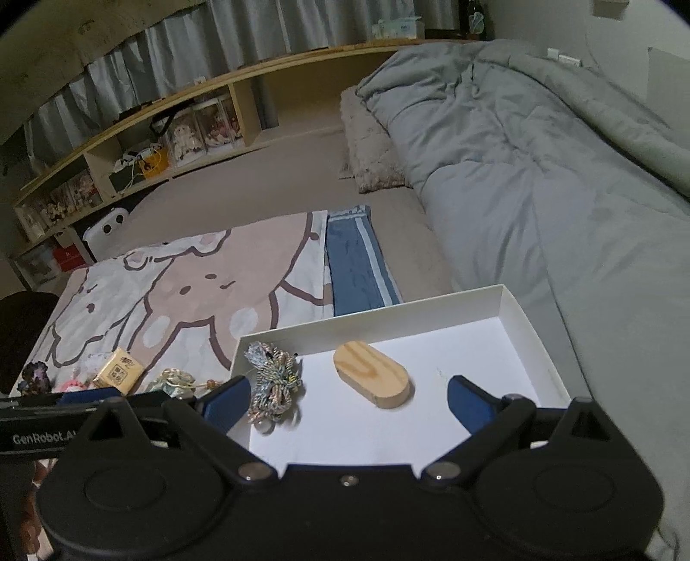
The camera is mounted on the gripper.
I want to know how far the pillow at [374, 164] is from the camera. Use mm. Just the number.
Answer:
681
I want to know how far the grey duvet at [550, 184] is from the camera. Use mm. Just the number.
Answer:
343
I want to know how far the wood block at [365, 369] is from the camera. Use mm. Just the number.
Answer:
322
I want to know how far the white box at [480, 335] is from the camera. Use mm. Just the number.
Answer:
348
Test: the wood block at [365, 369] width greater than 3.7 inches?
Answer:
no
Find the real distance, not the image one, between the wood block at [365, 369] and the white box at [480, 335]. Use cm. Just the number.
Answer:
13.9
